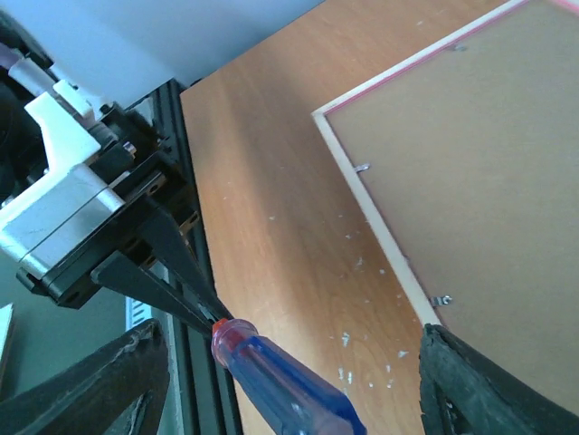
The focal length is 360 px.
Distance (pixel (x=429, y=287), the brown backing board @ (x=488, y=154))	15.4 centimetres
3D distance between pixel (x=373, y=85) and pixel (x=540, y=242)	29.1 centimetres
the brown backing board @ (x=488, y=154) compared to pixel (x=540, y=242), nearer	pixel (x=540, y=242)
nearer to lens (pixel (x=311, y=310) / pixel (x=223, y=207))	pixel (x=311, y=310)
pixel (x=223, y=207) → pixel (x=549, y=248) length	37.5 centimetres
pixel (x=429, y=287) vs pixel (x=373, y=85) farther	pixel (x=373, y=85)
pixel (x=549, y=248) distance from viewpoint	29.6 centimetres
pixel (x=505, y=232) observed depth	31.7 centimetres
